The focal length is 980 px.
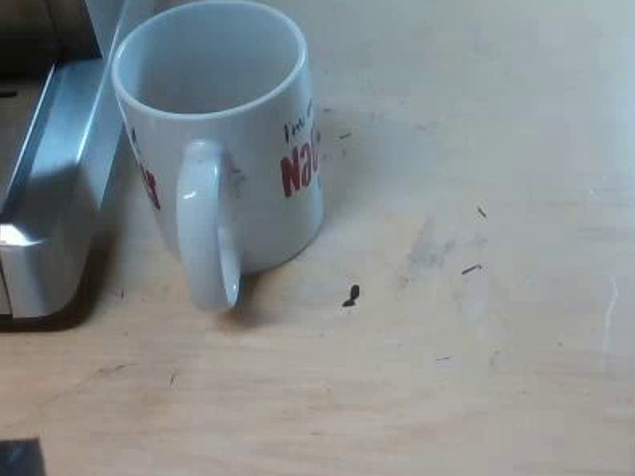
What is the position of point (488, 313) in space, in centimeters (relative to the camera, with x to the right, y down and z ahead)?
(7.5, 3.3, 42.9)

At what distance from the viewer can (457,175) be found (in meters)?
0.49

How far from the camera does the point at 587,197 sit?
1.554 ft

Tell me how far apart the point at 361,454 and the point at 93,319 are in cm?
14.1

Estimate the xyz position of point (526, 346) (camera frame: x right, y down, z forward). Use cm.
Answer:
(8.9, 4.6, 41.4)

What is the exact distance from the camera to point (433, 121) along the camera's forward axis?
20.52 inches

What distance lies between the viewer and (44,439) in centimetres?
39.9

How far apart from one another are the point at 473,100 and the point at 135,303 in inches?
8.44

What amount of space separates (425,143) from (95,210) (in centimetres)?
17.2

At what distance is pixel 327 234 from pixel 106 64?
139 millimetres

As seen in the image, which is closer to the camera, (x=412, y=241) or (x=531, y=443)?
(x=531, y=443)

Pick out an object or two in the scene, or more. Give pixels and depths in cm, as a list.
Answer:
- white mug (225, 141): 39.3 cm

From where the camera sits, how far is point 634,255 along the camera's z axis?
0.45m

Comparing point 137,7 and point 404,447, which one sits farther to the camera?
point 137,7

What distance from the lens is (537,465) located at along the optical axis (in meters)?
0.37

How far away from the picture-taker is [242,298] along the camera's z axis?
445 mm

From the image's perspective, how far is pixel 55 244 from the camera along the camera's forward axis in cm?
41.4
